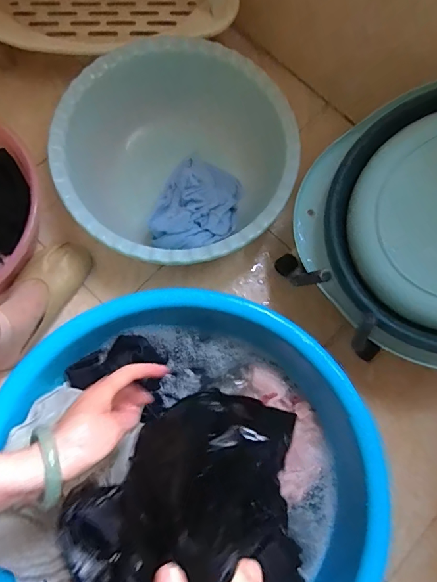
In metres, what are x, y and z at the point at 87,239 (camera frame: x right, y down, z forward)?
(-0.225, -0.088, 0.711)

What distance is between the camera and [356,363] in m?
0.68

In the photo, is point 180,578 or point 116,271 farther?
point 116,271

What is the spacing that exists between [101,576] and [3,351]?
1.350 ft

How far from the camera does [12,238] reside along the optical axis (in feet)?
2.09

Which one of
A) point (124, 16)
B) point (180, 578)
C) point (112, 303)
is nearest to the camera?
point (180, 578)

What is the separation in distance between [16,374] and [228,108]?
0.55 metres

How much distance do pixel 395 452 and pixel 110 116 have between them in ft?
2.38

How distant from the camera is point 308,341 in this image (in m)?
0.54

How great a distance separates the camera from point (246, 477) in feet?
1.25

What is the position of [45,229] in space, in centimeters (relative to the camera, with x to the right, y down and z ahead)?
(-30.3, -10.7, 72.4)

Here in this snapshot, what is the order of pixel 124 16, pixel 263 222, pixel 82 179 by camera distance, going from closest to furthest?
pixel 263 222, pixel 82 179, pixel 124 16

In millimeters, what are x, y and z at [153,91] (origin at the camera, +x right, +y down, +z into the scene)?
(-112, -345, 717)

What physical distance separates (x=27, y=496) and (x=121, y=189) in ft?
1.73

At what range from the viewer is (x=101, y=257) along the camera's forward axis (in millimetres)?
715

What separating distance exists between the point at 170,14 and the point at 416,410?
0.81 meters

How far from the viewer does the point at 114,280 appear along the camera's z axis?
72.4 centimetres

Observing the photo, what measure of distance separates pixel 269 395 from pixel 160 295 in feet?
0.70

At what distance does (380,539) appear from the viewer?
0.49 m

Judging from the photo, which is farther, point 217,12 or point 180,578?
point 217,12

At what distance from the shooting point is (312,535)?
55.4 centimetres

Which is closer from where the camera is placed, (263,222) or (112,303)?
(112,303)

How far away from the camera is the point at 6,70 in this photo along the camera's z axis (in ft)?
2.59
